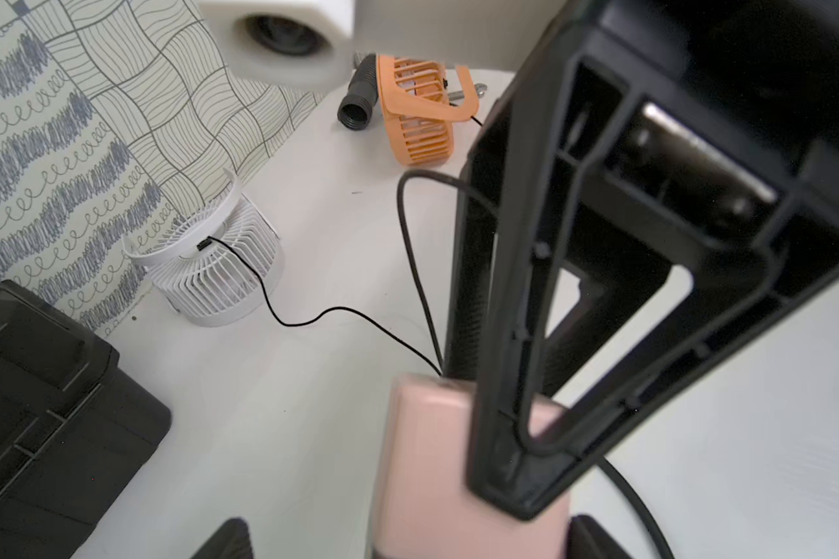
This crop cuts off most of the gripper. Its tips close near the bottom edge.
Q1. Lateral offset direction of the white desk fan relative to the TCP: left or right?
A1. left

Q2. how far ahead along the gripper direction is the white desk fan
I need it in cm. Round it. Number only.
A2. 32

